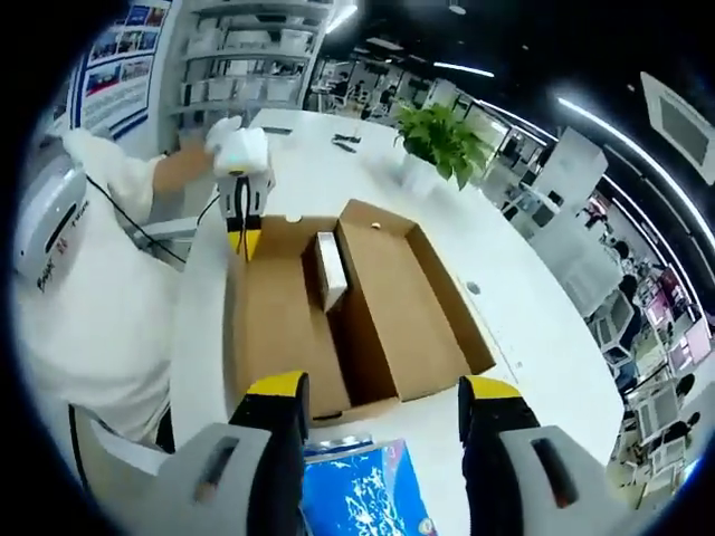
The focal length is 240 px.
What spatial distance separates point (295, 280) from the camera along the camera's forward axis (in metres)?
0.374

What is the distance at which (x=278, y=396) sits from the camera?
3.22 inches

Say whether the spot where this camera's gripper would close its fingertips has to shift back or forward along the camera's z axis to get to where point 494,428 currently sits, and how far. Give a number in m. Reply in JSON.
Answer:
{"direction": "back", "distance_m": 0.068}

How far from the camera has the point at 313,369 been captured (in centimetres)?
28.4

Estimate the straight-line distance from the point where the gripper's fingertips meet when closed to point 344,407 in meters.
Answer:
0.185

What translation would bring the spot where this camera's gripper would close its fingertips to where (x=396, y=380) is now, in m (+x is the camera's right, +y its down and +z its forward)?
(0.008, 0.054, 0.093)

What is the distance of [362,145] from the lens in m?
1.027

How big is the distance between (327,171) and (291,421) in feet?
2.455

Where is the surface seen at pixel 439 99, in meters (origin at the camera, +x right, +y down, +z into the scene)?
(1.445, -4.005, 4.237)

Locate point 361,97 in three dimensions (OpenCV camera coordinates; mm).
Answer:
(-369, -4097, 4388)

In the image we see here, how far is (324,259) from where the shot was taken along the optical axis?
0.338 meters

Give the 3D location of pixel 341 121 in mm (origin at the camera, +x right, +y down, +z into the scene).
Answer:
(-244, -1031, 1349)

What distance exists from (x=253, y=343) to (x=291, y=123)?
4.000 feet

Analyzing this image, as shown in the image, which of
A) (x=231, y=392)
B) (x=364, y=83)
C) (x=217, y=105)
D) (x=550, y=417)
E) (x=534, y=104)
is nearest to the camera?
(x=231, y=392)

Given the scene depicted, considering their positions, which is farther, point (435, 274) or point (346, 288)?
point (435, 274)

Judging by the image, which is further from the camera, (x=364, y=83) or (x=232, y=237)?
(x=364, y=83)

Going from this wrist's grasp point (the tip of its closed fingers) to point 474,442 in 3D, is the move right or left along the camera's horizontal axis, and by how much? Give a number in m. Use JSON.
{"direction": "right", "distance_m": 0.023}

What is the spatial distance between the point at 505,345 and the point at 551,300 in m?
0.394

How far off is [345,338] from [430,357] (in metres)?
0.126

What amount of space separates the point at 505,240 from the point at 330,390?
0.828m

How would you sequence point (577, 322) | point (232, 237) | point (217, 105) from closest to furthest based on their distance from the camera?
point (232, 237) → point (577, 322) → point (217, 105)

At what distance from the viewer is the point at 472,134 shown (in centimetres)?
60.8

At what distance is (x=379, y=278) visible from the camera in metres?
0.326

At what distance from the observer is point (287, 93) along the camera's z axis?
1.639 m

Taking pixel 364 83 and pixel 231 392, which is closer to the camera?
pixel 231 392

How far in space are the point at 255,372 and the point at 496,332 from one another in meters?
0.459

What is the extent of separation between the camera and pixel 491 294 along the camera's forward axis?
538 mm
